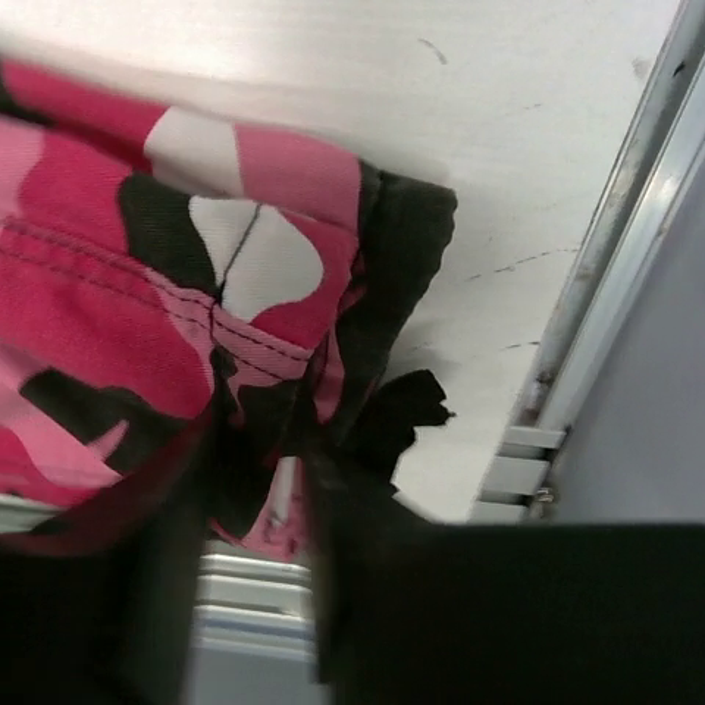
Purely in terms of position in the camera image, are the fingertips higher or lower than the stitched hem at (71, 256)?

lower

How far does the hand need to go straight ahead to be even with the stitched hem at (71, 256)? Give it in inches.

1.3 inches

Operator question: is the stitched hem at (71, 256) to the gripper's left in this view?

yes

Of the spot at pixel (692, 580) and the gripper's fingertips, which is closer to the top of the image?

the gripper's fingertips

